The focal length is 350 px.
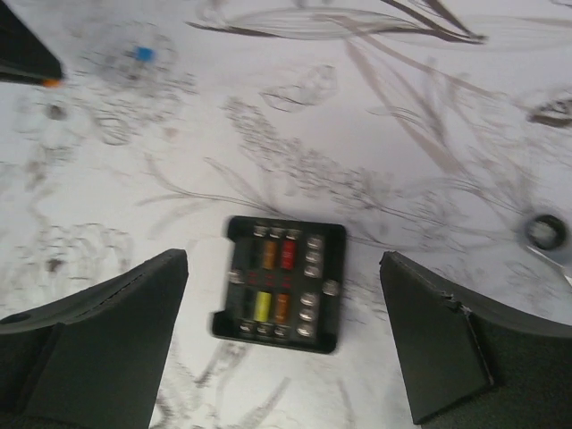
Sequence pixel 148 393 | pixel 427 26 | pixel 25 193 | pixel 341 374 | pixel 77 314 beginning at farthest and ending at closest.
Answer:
pixel 25 193 → pixel 427 26 → pixel 341 374 → pixel 148 393 → pixel 77 314

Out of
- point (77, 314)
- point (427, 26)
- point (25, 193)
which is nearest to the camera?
point (77, 314)

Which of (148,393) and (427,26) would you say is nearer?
(148,393)

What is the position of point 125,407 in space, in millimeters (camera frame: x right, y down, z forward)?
(-44, 52, 95)

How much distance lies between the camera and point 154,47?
1.138ft

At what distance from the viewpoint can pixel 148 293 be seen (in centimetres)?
10.9

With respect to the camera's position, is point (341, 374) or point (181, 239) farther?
point (181, 239)

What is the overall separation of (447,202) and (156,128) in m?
0.26

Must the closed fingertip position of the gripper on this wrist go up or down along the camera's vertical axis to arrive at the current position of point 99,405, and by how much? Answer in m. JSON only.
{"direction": "down", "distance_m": 0.027}

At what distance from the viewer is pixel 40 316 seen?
0.249 feet

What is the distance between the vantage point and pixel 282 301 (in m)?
0.24

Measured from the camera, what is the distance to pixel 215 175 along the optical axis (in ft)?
0.99

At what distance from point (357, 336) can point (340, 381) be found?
33 mm

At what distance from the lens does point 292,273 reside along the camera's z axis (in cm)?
24.5

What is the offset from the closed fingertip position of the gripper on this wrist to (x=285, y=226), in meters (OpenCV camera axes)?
(0.003, -0.011, 0.103)

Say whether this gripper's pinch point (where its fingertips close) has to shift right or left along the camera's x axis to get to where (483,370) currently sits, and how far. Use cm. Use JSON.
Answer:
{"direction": "right", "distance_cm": 4.6}

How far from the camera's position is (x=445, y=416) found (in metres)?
0.09

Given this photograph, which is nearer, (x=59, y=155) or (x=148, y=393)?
(x=148, y=393)

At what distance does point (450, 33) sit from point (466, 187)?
13.9 cm

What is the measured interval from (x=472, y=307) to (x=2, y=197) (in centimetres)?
40.7

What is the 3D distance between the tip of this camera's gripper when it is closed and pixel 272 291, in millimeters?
101

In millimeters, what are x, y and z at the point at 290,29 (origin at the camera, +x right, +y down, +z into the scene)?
(1, -174, 326)

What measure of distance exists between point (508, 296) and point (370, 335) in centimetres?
9.9

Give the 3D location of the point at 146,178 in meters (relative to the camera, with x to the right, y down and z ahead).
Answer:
(-0.127, -0.034, 0.312)

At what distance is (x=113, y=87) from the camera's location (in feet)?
1.13

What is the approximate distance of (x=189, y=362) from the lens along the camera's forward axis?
26.7 cm

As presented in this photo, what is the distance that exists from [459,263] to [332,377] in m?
0.12
